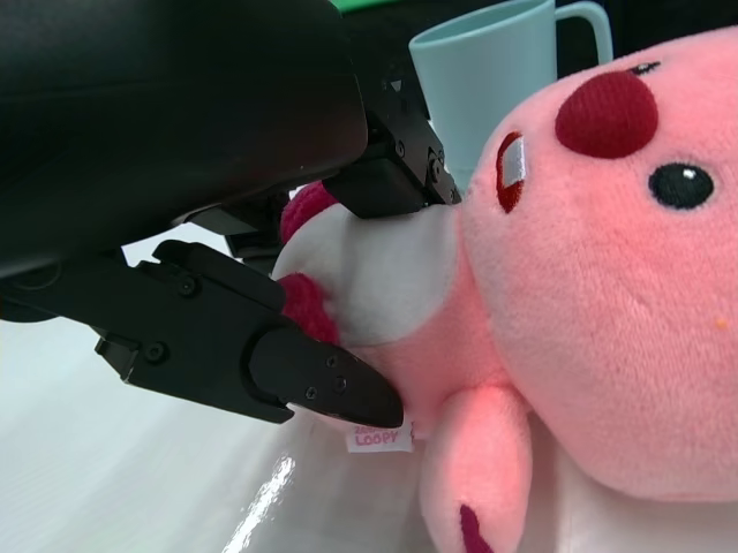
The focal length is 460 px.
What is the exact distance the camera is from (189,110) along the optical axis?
0.062 meters

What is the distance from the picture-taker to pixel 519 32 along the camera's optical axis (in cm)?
21.7

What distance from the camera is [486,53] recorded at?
0.723ft

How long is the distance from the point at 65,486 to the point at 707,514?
0.235 metres

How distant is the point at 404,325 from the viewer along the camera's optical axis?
0.119 m

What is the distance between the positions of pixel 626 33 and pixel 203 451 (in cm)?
69.6

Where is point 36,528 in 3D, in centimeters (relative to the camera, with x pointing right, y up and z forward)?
(-13.6, -10.1, 18.2)

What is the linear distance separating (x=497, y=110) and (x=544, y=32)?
0.137ft

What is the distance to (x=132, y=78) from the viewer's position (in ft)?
0.188

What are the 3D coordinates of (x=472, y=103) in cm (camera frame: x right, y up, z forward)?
(5.0, 9.0, 23.6)

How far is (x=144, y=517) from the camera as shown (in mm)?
171

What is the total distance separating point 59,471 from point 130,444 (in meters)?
0.034

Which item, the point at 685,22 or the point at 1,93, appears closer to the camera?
the point at 1,93

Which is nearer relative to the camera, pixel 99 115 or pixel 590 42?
pixel 99 115

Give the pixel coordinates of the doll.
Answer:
[601,289]

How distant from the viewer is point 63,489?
195mm

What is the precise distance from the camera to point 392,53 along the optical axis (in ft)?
2.620

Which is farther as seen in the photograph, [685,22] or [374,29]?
[374,29]
